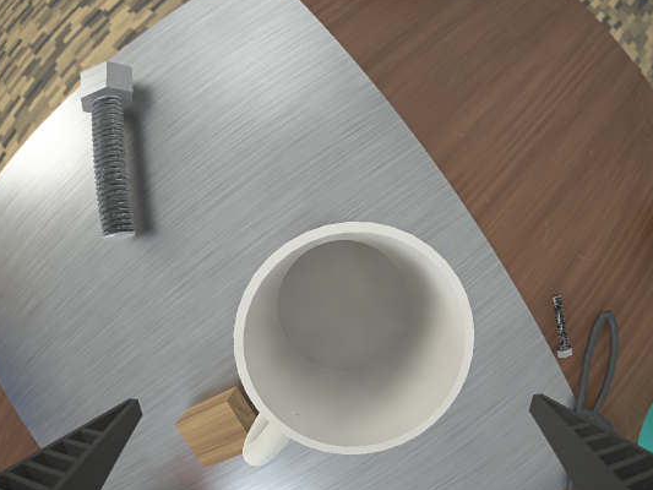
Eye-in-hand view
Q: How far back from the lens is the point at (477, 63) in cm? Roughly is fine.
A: Approx. 20 cm
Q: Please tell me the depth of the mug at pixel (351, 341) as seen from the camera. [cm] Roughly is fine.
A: Approx. 19 cm
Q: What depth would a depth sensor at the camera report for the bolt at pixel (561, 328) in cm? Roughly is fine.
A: Approx. 19 cm
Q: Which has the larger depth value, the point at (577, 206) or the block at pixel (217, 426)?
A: The point at (577, 206)
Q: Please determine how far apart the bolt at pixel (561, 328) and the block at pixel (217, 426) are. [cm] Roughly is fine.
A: Approx. 20 cm
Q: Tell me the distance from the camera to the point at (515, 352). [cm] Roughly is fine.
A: Approx. 20 cm
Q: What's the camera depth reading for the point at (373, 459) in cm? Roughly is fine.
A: Approx. 19 cm
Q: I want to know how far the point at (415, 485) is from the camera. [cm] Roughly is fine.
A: Approx. 19 cm
